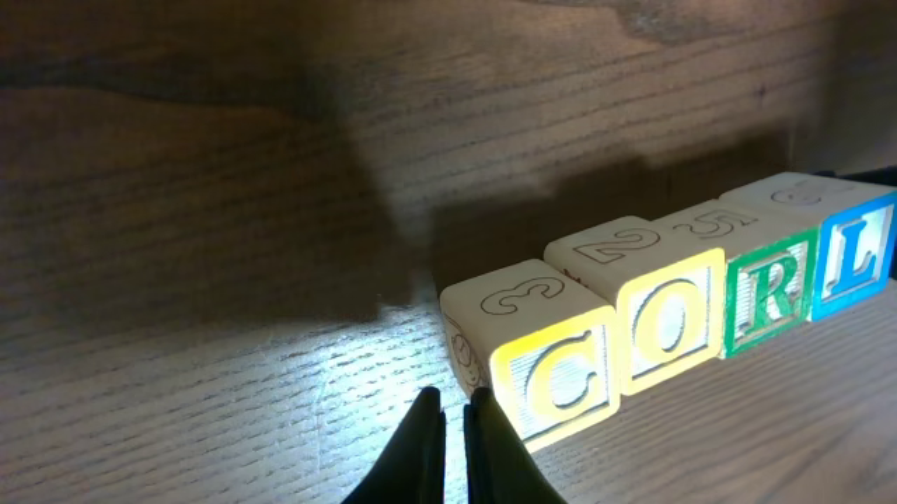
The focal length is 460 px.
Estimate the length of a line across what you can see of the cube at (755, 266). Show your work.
Physical size: about 3.6 cm
Edges: (724, 202), (787, 329)
Apparent size = sqrt((787 - 724)^2 + (329 - 202)^2) = 142 px
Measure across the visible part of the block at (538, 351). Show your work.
Physical size: about 4.1 cm
Edges: (510, 266), (566, 436)
Apparent size = sqrt((566 - 510)^2 + (436 - 266)^2) = 179 px
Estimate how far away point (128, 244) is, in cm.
8.6
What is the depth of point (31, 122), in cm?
7.6
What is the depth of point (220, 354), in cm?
9.9
